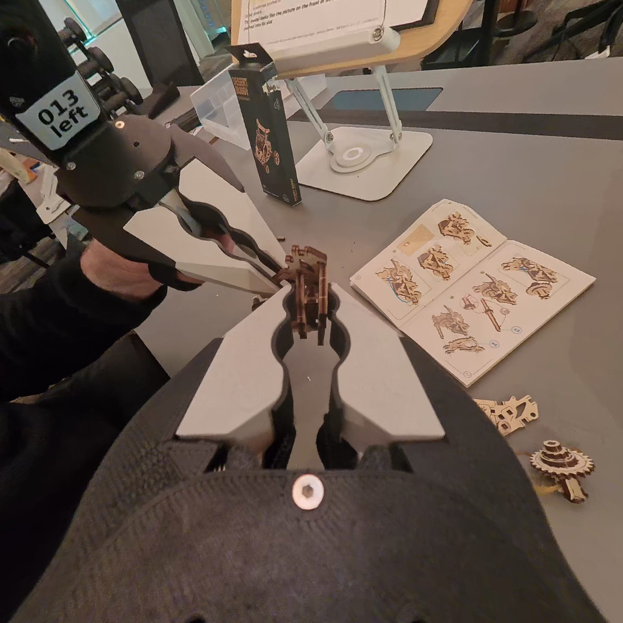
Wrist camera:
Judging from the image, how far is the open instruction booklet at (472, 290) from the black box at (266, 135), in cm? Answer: 35.9 centimeters
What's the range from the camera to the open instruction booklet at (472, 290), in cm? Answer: 28.1 centimeters
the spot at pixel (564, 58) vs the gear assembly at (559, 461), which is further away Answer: The spot at pixel (564, 58)
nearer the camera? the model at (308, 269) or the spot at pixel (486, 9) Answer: The model at (308, 269)
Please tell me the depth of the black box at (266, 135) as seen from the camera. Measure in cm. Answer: 39.2 centimeters
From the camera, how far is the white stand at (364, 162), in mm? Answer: 449 millimeters
